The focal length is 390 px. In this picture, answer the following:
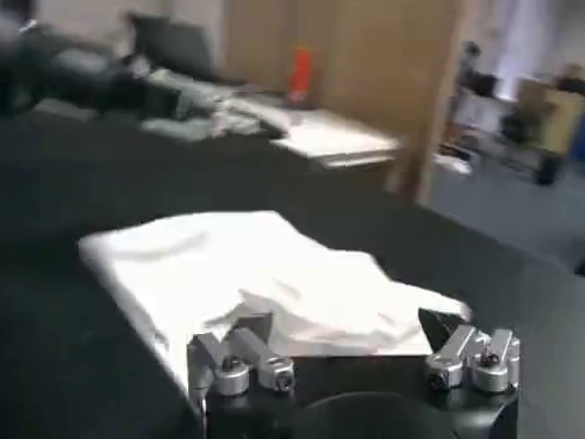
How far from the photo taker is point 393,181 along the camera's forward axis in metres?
1.36

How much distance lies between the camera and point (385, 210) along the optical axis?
2.074ft

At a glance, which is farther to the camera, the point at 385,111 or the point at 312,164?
the point at 385,111

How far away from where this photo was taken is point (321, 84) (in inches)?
69.46

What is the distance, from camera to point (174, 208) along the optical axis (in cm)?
52.0

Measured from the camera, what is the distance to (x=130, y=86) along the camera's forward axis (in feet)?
0.86

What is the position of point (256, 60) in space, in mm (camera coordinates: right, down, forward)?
(-188, -859, 2136)

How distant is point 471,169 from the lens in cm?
454.3

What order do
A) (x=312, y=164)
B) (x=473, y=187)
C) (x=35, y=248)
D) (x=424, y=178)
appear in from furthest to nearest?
(x=473, y=187)
(x=424, y=178)
(x=312, y=164)
(x=35, y=248)

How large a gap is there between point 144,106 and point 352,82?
1.52 metres

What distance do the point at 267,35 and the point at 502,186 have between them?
3.29 meters

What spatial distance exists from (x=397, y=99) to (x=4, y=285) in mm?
1467

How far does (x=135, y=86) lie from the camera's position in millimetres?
262

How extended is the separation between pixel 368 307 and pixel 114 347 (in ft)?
0.68

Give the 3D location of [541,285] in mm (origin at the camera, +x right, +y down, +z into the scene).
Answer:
(316, 84, 462)

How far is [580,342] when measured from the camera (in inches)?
14.19

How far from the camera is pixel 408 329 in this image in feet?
1.09

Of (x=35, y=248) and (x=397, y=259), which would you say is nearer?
(x=35, y=248)

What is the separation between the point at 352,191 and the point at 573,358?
427 mm

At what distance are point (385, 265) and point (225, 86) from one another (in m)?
1.44

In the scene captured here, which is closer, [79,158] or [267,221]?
[267,221]

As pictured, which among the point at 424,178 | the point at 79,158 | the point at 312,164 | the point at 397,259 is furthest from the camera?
the point at 424,178

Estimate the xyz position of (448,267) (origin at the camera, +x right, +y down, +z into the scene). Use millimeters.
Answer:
(199, 61, 476)
